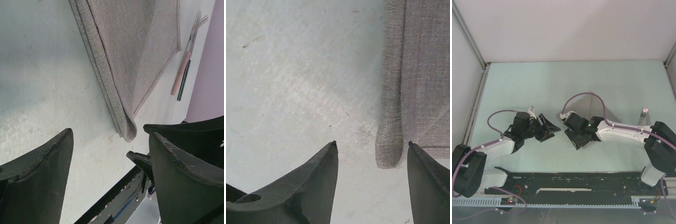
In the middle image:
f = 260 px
Could you estimate how far the point at (x=272, y=192) is from the camera?
a: 3.2 inches
b: 6.2 inches
a
Is the point at (x=341, y=194) more in the foreground than the point at (x=317, y=46)?
a: No
b: Yes
a
Which is farther out, the point at (x=425, y=155) or the point at (x=375, y=150)?
a: the point at (x=425, y=155)
b: the point at (x=375, y=150)
b
